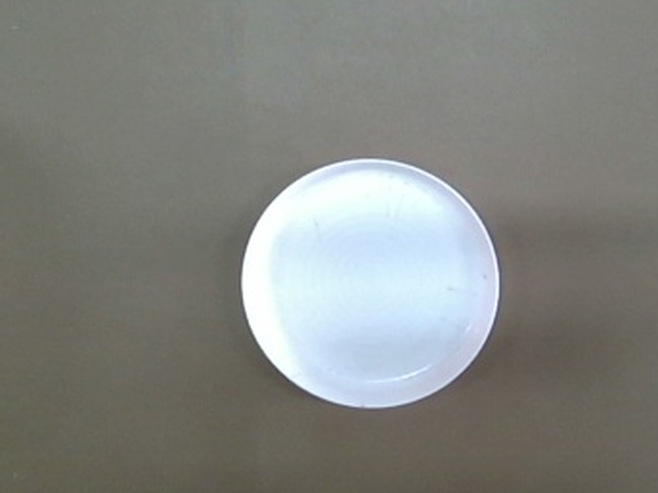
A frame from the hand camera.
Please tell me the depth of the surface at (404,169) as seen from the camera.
The surface at (404,169) sits about 20.6 in away.

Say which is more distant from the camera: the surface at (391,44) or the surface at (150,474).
Looks like the surface at (150,474).

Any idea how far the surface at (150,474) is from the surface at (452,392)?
Somewhere around 9.8 in.

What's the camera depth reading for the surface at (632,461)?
21.9 in, roughly.

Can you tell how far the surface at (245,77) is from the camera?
Somewhere near 21.1 in.

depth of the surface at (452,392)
About 22.1 in from the camera.

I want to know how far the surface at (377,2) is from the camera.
It's about 20.4 in away.

